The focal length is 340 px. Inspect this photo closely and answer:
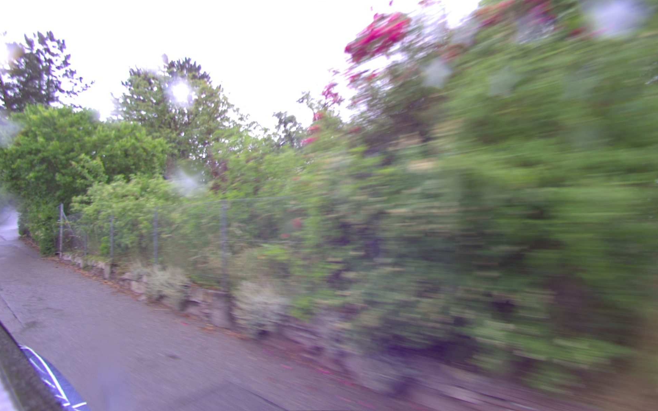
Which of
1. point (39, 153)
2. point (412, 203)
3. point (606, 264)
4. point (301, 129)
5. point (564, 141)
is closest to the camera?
point (606, 264)

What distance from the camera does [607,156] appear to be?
5.90 ft

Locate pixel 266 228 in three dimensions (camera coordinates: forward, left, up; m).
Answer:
(5.70, 1.04, -0.38)

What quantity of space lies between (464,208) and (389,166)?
0.70 meters

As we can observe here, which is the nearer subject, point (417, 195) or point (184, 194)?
point (417, 195)

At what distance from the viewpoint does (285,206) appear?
5.04 metres

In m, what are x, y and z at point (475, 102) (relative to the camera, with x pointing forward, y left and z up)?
(2.87, -1.22, 0.83)

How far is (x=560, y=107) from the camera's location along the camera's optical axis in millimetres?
2116

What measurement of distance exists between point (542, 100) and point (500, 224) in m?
0.95

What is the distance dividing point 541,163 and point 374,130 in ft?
7.50

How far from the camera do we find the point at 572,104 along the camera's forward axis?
2.14 m

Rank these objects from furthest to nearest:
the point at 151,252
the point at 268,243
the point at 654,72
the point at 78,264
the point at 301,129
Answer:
the point at 78,264
the point at 151,252
the point at 268,243
the point at 301,129
the point at 654,72

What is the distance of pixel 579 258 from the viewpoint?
1777mm

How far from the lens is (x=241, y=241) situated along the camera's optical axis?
19.3 ft

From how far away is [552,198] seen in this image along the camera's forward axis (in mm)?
1883

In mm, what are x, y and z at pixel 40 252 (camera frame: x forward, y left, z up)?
(12136, 10343, -1650)

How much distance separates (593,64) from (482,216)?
1092mm

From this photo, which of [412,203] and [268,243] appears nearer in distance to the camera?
[412,203]

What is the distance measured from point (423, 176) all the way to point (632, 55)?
1.38 meters

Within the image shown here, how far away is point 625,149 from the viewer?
81.9 inches

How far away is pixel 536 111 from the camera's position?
2.26 meters

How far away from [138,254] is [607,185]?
8343 millimetres

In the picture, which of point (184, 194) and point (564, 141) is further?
point (184, 194)
